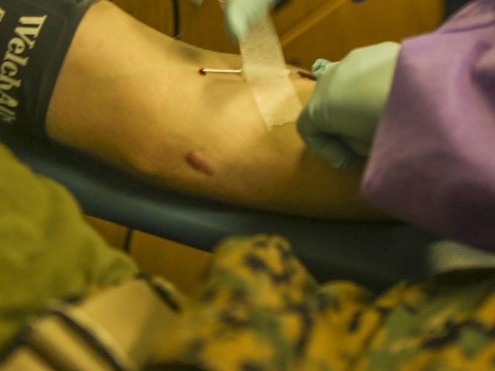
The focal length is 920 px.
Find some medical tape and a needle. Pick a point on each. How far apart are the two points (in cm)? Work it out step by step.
Medical tape: at (269, 75), depth ≈ 54.9 cm
Needle: at (242, 71), depth ≈ 55.9 cm
Gap across the image ≈ 1.7 cm
Depth gap = 55.9 - 54.9 = 1.0 cm
Distance = √(gap across the image² + depth gap²) = √(1.7² + 1.0²) = 2.0 cm
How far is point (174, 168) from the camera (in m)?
0.539
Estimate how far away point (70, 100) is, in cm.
53.4
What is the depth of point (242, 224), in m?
0.523
